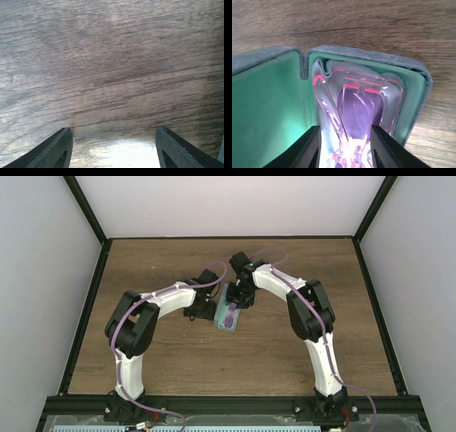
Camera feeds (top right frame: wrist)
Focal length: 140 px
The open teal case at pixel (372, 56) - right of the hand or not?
Yes.
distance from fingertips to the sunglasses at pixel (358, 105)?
23mm.
